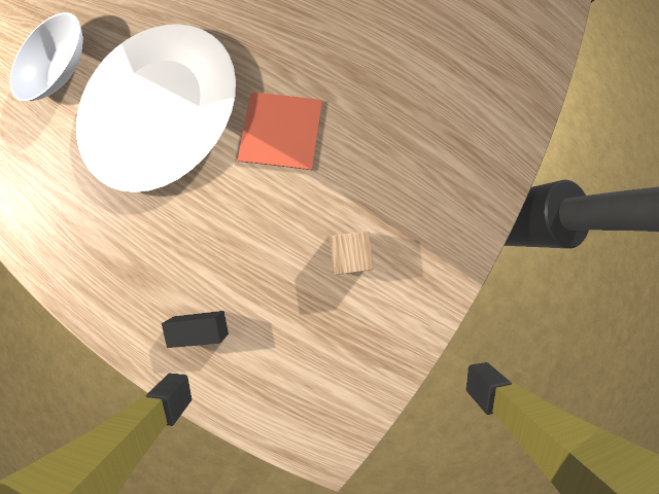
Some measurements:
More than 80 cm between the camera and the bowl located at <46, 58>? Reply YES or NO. NO
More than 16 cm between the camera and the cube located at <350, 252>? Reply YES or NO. YES
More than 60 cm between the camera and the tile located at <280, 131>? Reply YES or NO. NO
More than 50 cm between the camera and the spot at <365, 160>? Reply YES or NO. NO
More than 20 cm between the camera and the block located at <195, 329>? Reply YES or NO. YES
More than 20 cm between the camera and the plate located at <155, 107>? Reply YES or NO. YES
